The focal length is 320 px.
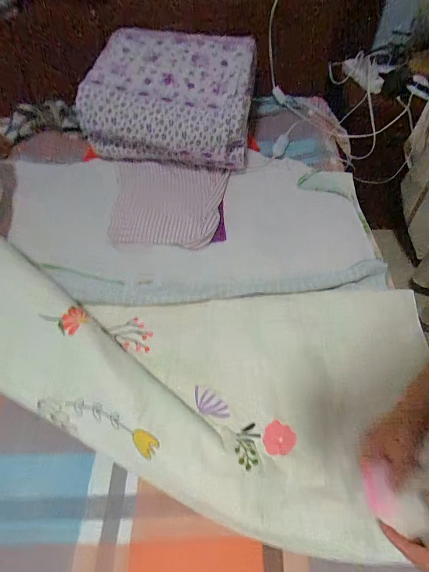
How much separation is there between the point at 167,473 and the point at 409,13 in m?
1.412

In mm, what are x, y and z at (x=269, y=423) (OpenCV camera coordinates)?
(96, 238, 555)

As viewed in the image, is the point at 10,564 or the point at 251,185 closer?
the point at 10,564

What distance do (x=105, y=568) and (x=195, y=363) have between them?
330mm

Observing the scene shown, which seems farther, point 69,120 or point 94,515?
point 69,120

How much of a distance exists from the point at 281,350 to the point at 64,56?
1016 mm

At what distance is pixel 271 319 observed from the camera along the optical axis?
658mm

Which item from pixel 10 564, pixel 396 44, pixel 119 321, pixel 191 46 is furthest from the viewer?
pixel 396 44

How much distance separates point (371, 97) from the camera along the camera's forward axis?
1.010 meters

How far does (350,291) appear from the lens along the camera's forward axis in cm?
67.5

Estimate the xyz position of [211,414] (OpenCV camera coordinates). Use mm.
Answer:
(-6, 227, 568)

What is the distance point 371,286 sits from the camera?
2.231ft

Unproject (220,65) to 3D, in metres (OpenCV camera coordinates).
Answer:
(0.016, -0.563, 0.814)

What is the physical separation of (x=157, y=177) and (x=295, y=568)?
3.130ft

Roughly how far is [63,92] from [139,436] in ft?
3.481

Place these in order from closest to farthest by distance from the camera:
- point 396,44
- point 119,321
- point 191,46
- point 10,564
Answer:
point 10,564 → point 119,321 → point 191,46 → point 396,44

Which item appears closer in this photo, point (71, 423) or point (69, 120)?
point (71, 423)

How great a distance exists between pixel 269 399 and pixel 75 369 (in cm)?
35.5

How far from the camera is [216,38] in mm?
815

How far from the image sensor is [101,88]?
0.781 metres

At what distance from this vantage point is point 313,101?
103.3 cm

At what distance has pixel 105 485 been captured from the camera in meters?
0.534

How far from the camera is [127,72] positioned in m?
0.785
